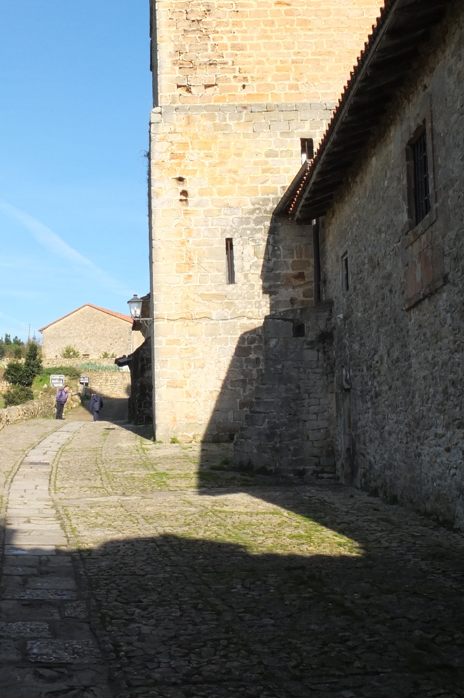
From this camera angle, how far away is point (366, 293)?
1133cm

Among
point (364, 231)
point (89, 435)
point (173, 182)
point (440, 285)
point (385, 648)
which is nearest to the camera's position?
point (385, 648)

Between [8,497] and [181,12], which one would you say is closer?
[8,497]

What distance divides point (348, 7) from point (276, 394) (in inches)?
385

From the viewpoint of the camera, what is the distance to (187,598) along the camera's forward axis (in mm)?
5685

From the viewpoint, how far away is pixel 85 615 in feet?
17.3

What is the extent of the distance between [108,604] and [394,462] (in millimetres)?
5315

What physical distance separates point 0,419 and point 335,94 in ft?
45.2

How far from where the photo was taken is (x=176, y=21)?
1769 centimetres

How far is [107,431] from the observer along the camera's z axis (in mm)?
22132

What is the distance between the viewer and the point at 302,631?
4.95 m

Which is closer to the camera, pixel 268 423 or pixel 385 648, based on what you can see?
pixel 385 648

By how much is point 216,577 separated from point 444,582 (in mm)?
1646

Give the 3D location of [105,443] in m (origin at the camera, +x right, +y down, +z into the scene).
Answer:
(-2.80, 2.09, 18.15)

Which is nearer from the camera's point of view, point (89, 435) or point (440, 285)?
point (440, 285)

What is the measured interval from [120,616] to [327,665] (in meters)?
1.49

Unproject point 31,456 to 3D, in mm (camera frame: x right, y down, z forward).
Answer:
(-3940, 2111, 16003)

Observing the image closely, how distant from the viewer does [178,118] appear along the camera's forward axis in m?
17.3

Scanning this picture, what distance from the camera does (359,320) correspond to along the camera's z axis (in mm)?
11793

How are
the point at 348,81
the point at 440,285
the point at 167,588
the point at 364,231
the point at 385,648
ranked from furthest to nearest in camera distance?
1. the point at 364,231
2. the point at 348,81
3. the point at 440,285
4. the point at 167,588
5. the point at 385,648

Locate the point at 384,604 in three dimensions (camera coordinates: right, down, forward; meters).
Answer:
(0.99, 1.66, 5.54)

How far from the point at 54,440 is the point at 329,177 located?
10641mm

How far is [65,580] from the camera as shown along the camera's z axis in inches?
246
